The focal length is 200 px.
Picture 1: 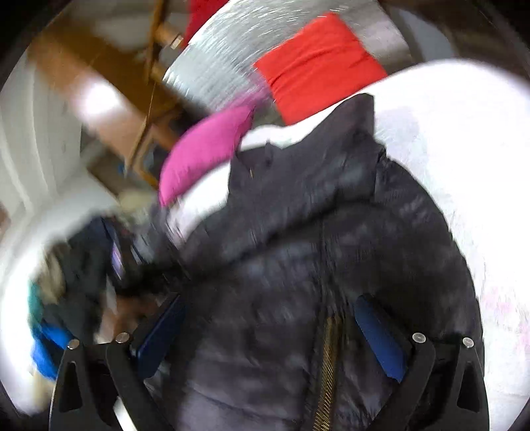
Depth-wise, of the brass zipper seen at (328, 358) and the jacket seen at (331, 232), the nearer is the brass zipper.
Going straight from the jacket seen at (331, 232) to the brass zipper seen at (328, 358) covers 9.5 cm.
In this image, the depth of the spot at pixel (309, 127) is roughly 43.8 cm.
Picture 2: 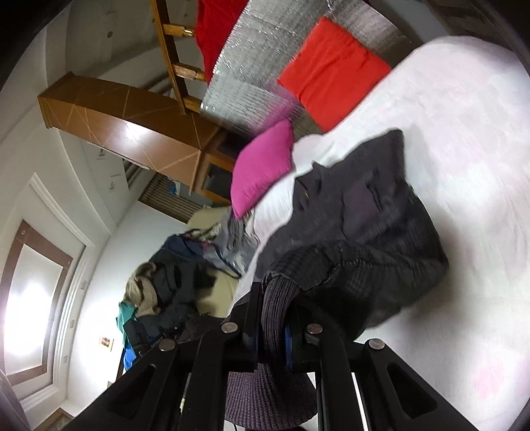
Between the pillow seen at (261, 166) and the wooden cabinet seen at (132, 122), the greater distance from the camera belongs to the wooden cabinet.
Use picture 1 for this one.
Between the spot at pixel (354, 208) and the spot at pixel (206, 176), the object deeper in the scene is the spot at pixel (206, 176).
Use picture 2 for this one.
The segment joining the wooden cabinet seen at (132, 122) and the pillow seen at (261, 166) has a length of 86.3 cm.
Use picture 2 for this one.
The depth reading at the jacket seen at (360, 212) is 26.9 cm.
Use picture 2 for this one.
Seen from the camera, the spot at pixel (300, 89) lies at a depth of 68.8 cm.
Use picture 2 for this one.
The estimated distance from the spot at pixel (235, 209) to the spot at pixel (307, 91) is 59.4 cm.
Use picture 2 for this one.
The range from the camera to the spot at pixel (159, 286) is 83.1 cm.
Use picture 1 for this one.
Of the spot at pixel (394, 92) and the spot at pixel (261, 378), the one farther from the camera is the spot at pixel (394, 92).
